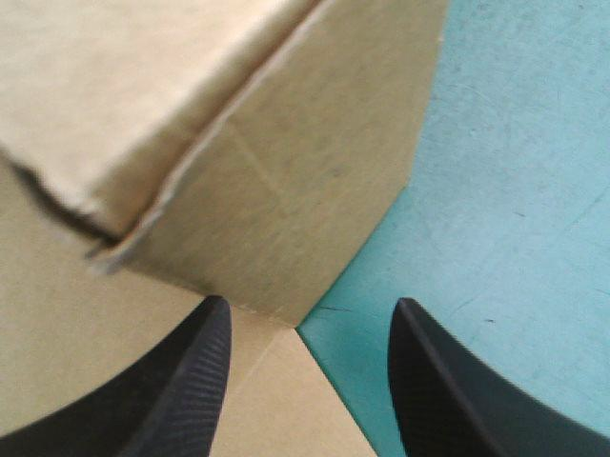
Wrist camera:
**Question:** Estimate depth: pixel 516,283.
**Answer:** 9.2 inches.

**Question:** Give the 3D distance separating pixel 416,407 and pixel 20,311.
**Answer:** 9.8 inches.

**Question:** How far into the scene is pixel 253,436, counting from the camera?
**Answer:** 9.4 inches.

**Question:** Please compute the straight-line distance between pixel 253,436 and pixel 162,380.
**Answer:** 7.1 inches.

